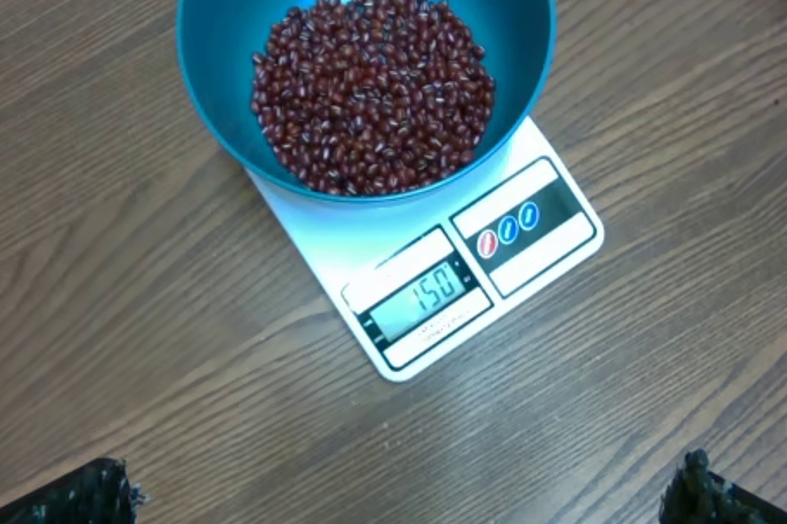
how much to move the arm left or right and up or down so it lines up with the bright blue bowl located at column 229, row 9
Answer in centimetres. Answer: 8.7cm left / 7.7cm up
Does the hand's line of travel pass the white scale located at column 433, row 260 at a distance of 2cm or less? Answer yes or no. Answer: no
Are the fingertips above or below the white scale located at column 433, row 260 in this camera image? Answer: below
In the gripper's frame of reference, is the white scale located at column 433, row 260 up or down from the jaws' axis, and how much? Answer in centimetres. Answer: 4.9cm down
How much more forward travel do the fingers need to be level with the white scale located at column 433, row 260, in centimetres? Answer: 21.9cm
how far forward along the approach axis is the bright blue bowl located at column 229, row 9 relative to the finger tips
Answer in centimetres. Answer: 23.7cm
